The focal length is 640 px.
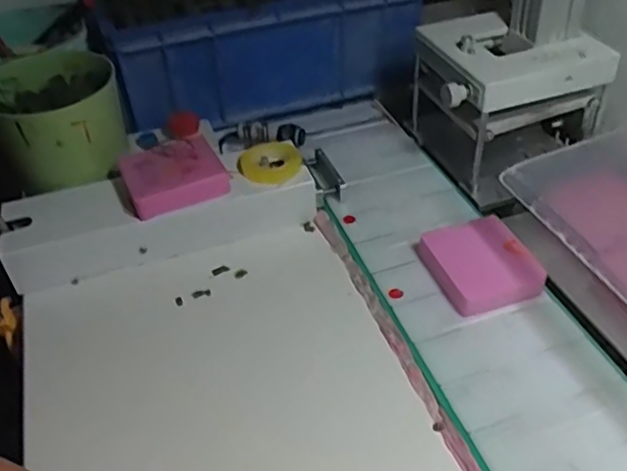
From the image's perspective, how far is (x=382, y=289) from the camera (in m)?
0.496

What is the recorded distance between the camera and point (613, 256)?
1.567ft

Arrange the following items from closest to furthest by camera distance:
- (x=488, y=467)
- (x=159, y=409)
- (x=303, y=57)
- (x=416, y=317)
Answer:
(x=488, y=467) < (x=416, y=317) < (x=159, y=409) < (x=303, y=57)

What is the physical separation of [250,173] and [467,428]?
28.2 centimetres

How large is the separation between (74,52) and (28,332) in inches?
9.77

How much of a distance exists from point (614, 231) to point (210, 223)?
0.323 m

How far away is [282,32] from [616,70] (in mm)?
315

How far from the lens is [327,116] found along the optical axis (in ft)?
2.413

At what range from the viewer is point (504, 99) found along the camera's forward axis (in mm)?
524

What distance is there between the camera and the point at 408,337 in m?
0.461

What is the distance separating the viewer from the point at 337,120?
73.3 centimetres

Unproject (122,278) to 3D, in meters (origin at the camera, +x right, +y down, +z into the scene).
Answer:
(-0.160, 0.036, 0.539)

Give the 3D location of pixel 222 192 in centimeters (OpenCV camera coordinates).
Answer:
(-7.5, -3.6, 53.4)

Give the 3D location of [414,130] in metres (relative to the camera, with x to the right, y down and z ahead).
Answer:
(0.106, -0.110, 0.678)

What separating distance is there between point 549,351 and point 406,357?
96 mm

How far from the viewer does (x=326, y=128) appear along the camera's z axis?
715 mm

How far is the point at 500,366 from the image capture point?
430 mm

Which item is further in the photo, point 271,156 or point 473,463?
point 271,156

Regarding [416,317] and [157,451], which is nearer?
[416,317]

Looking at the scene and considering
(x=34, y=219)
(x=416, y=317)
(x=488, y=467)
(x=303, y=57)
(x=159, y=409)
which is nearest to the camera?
(x=488, y=467)

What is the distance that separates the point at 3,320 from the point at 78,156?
5.77 inches

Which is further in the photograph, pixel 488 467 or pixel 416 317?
pixel 416 317

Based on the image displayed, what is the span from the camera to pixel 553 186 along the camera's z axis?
1.614 ft
